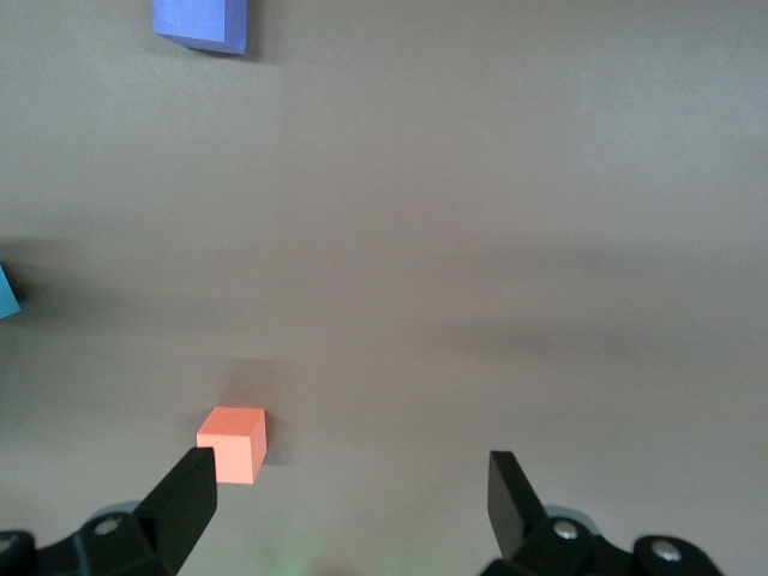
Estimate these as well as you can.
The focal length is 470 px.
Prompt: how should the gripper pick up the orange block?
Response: Line the fingers up with two opposite faces and close gently.

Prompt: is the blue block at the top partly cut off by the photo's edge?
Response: Yes, its top is out of frame.

Prompt: How far from the camera would you say the orange cube seen at (232, 442) is?
Response: approx. 51.4 centimetres

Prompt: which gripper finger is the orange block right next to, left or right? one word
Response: Left

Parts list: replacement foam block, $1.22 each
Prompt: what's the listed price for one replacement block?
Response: A replacement block is listed at $1.22.

Prompt: Could you work out how far sideways the hand needs to shift to line up with the orange cube seen at (232, 442)?
Response: left: 15.8 centimetres

